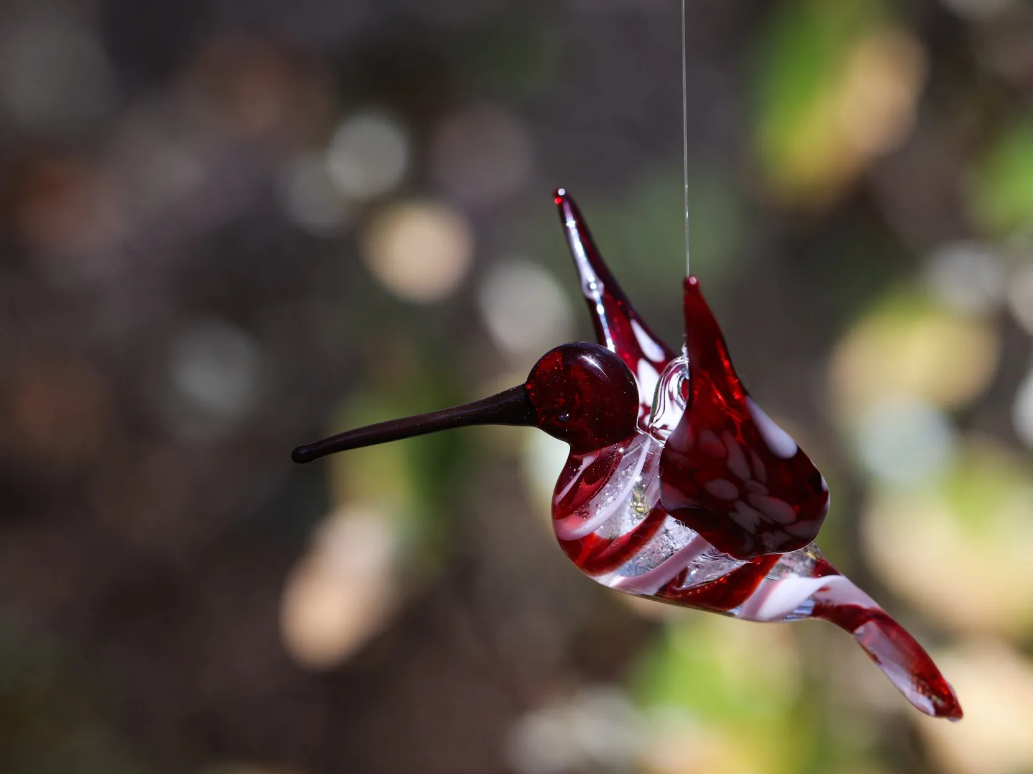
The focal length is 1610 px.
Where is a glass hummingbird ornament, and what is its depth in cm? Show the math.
Position in the image: (676, 478)
Edge pixels: (536, 364), (959, 707)
Apparent size = sqrt((959 - 536)^2 + (707 - 364)^2) = 545 px
Physical size ≈ 5.7 cm
Depth = focal length * physical size / apparent size = 1610 * 5.7 / 545 = 16.8 cm
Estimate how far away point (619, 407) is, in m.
0.17
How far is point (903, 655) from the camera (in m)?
0.17
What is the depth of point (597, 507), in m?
0.17
